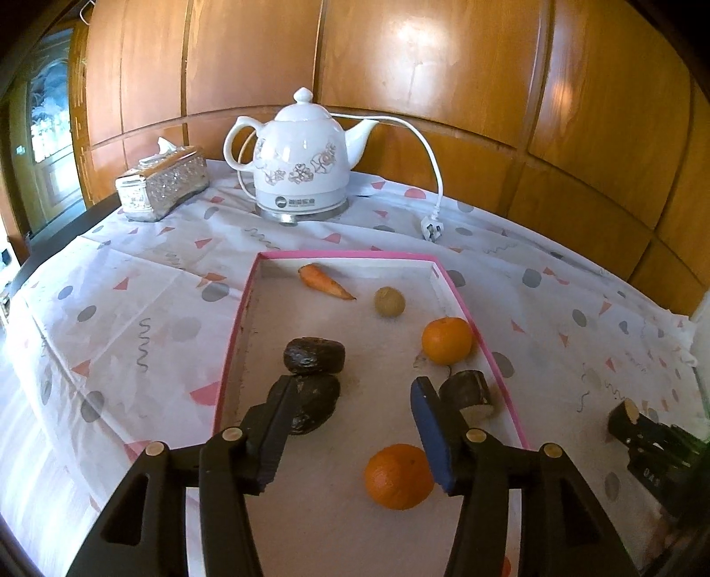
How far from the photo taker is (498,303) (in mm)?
281

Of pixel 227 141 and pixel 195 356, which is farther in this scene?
pixel 227 141

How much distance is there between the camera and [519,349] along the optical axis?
0.24 metres

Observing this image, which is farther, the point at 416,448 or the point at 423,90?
the point at 423,90

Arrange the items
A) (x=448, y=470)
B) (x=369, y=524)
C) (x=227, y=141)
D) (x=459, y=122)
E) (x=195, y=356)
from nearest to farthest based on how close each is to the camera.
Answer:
(x=448, y=470), (x=369, y=524), (x=195, y=356), (x=227, y=141), (x=459, y=122)

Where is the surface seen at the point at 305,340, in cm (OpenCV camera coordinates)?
(-3.1, 2.1, 17.4)

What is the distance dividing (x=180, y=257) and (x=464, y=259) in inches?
14.30

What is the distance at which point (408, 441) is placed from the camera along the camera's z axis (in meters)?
0.16

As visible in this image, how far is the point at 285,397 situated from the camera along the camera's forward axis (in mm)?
93

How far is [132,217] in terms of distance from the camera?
373 mm

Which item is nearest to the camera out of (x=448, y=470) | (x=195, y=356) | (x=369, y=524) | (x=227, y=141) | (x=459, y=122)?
(x=448, y=470)

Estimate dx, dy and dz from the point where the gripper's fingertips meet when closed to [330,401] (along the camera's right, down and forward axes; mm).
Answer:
(-13, 19, 20)

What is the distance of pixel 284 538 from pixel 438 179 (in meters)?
0.41

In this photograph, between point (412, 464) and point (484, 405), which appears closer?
point (412, 464)

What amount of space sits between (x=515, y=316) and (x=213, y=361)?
310 mm

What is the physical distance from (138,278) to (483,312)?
1.349ft

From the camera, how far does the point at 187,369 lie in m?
0.19

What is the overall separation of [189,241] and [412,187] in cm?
36.6

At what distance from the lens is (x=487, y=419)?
16.8 cm

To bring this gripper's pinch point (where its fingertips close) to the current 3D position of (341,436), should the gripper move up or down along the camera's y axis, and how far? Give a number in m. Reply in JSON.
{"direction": "down", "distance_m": 0.048}

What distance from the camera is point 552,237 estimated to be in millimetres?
417

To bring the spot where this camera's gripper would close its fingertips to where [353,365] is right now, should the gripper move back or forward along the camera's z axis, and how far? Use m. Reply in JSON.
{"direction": "forward", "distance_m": 0.074}

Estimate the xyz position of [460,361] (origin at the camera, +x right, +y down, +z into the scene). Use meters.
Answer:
(0.089, 0.044, 0.210)

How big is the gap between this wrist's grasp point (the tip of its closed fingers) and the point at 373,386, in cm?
6.7

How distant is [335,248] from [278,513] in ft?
0.89

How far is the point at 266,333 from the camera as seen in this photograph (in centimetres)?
21.8

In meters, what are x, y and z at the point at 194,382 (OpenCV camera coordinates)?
(-0.122, 0.057, 0.178)
